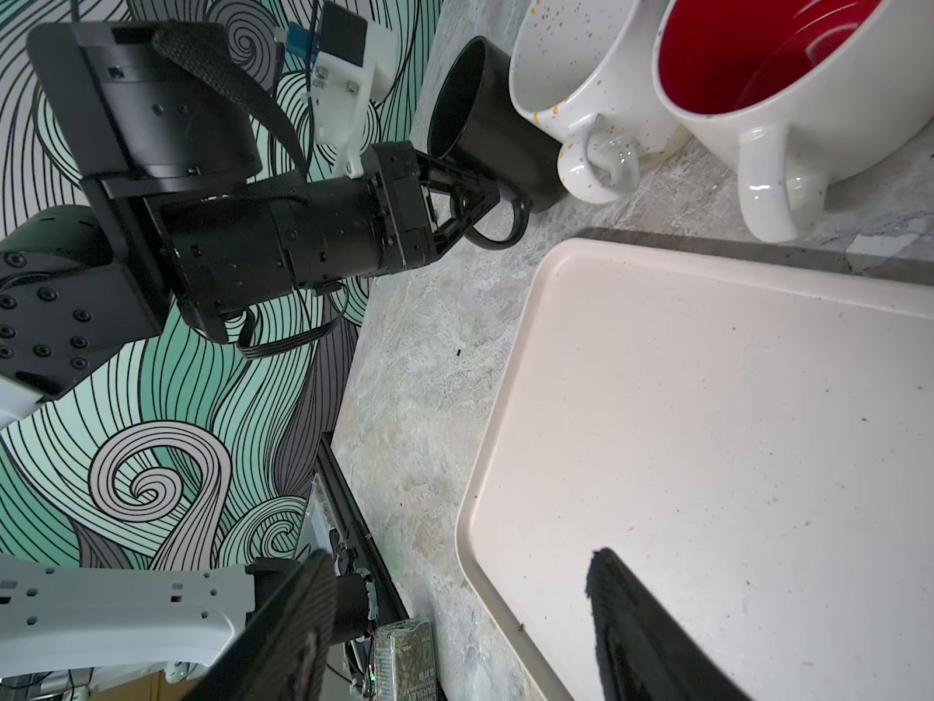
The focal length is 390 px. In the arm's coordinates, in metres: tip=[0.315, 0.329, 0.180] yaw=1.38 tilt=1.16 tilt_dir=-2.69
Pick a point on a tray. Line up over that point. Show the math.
Tray: pixel (731, 425)
Going straight down, the gripper lands at: (737, 534)
Offset right in the image ≈ 0.008 m
Offset up in the image ≈ 0.047 m
Image right, in the arm's axes = (cos(yaw), sin(yaw)) = (cos(1.38), sin(1.38)) = (0.190, 0.982)
Image up, in the arm's axes = (-sin(yaw), cos(yaw)) = (-0.982, 0.190)
Move = offset right * image right + offset up * image up = 0.008 * (0.190, 0.982) + 0.047 * (-0.982, 0.190) = (-0.045, 0.017) m
Goal = tip + move = (0.315, 0.329) + (-0.045, 0.017) = (0.270, 0.346) m
Length of the move = sqrt((-0.045)^2 + 0.017^2) = 0.048 m
Lined up before the move (within 0.02 m)? 0.048 >= 0.02, so no
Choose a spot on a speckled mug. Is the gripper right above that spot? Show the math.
Speckled mug: pixel (579, 91)
Going straight down, the gripper lands at: (737, 534)
Offset right in the image ≈ 0.010 m, ignoring height (the point only appears left of the landing spot because of the viewpoint)
Offset up in the image ≈ 0.188 m
Image right, in the arm's axes = (cos(yaw), sin(yaw)) = (cos(1.38), sin(1.38)) = (0.190, 0.982)
Image up, in the arm's axes = (-sin(yaw), cos(yaw)) = (-0.982, 0.190)
Move = offset right * image right + offset up * image up = 0.010 * (0.190, 0.982) + 0.188 * (-0.982, 0.190) = (-0.183, 0.046) m
Goal = tip + move = (0.315, 0.329) + (-0.183, 0.046) = (0.132, 0.375) m
Length of the move = sqrt((-0.183)^2 + 0.046^2) = 0.189 m
Lined up (within 0.02 m)? 0.189 >= 0.02, so no
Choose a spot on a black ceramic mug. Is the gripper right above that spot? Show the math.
Black ceramic mug: pixel (487, 145)
Going straight down, the gripper lands at: (737, 534)
Offset right in the image ≈ -0.063 m
Offset up in the image ≈ 0.222 m
Image right, in the arm's axes = (cos(yaw), sin(yaw)) = (cos(1.38), sin(1.38)) = (0.190, 0.982)
Image up, in the arm's axes = (-sin(yaw), cos(yaw)) = (-0.982, 0.190)
Move = offset right * image right + offset up * image up = -0.063 * (0.190, 0.982) + 0.222 * (-0.982, 0.190) = (-0.230, -0.020) m
Goal = tip + move = (0.315, 0.329) + (-0.230, -0.020) = (0.085, 0.309) m
Length of the move = sqrt((-0.230)^2 + (-0.020)^2) = 0.231 m
Lined up (within 0.02 m)? 0.231 >= 0.02, so no
